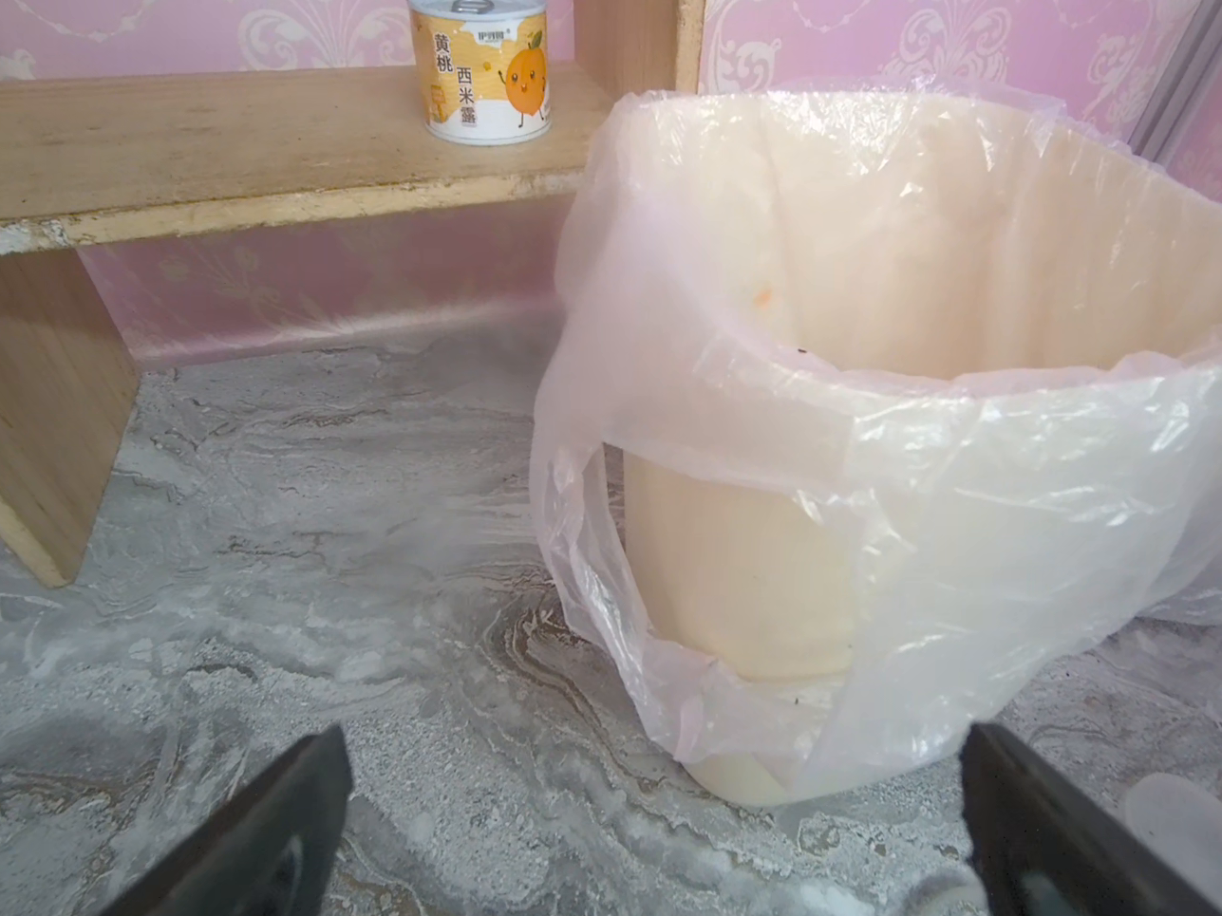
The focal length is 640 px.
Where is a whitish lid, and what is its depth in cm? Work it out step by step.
Position in the image: (456, 0)
Endpoints: (408, 1), (546, 1)
Size in pixels = 546 - 408 = 138 px
Physical size ≈ 7.1 cm
Depth = focal length * physical size / size in pixels = 640 * 7.1 / 138 = 32.9 cm
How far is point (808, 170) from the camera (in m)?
0.311
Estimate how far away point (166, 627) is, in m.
0.371
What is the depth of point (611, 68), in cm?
42.2
